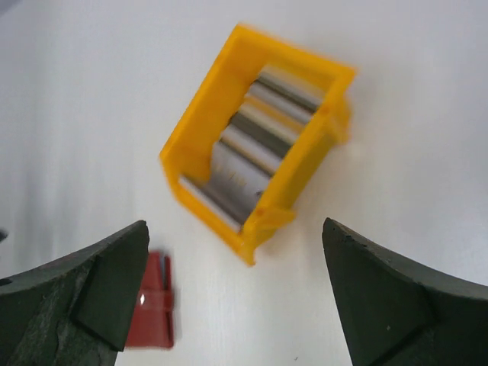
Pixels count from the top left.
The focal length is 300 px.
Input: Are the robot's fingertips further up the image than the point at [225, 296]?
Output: yes
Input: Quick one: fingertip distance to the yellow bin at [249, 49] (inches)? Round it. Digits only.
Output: 7
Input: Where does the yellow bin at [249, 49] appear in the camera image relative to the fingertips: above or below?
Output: above
